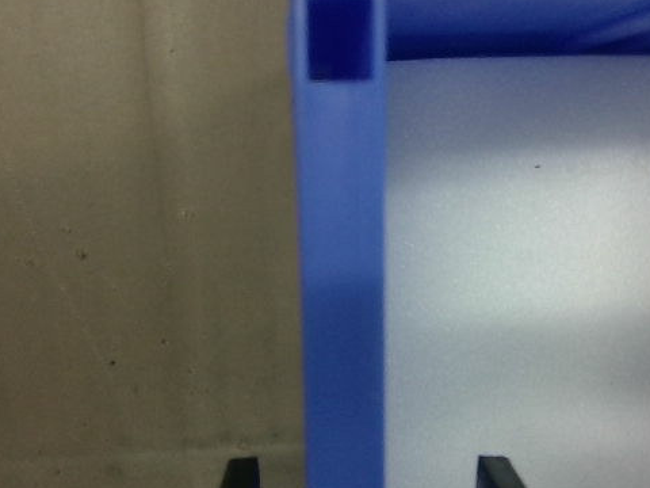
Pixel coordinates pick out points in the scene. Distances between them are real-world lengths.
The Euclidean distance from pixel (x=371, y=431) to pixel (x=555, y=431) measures six inches.
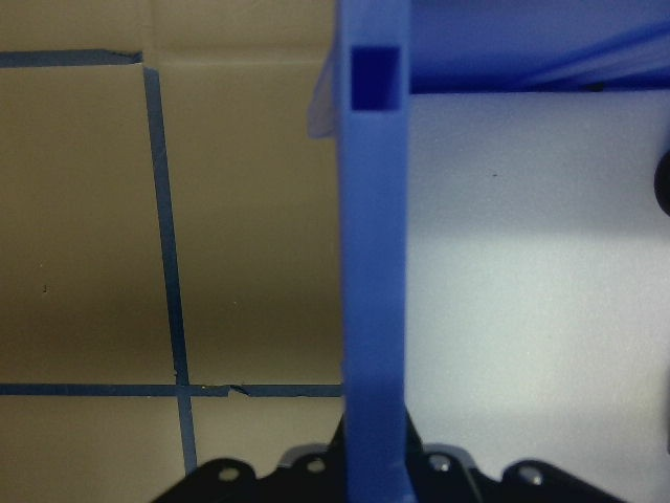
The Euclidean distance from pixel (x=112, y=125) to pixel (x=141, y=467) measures ten inches.
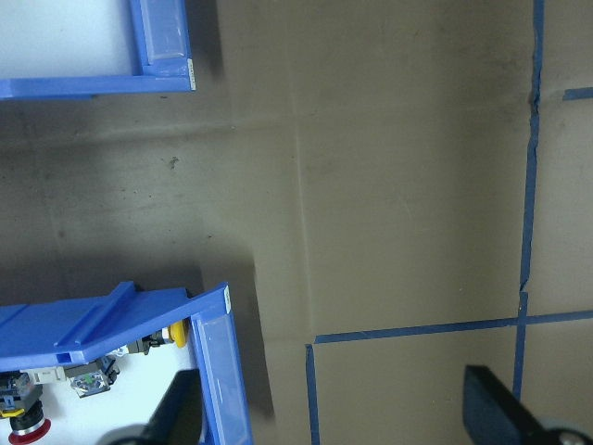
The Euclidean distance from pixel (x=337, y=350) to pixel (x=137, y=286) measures nine inches.
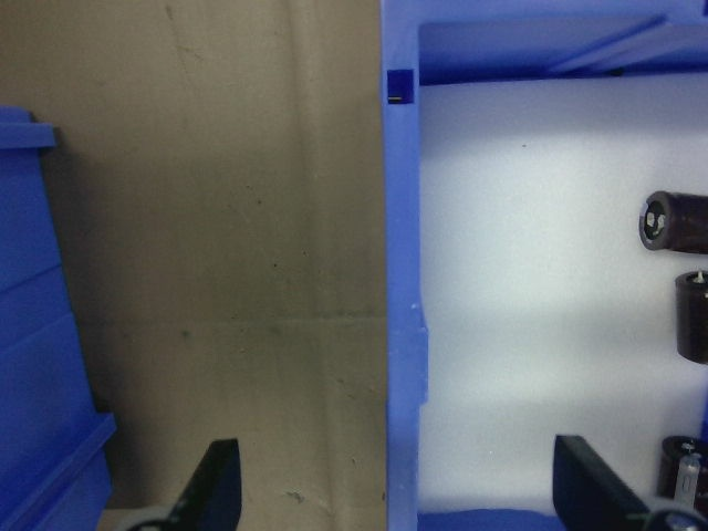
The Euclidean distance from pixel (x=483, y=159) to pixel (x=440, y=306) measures three inches.
